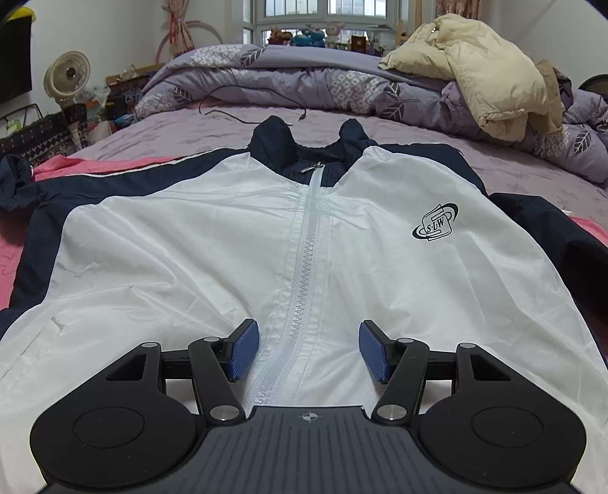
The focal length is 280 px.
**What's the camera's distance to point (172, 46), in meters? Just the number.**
1.660

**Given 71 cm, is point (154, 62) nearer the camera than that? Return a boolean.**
false

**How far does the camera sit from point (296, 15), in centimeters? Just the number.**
203.8

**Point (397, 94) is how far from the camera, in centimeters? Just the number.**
65.0

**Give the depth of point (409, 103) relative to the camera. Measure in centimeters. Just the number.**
65.1

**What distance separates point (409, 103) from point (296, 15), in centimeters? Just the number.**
245.2

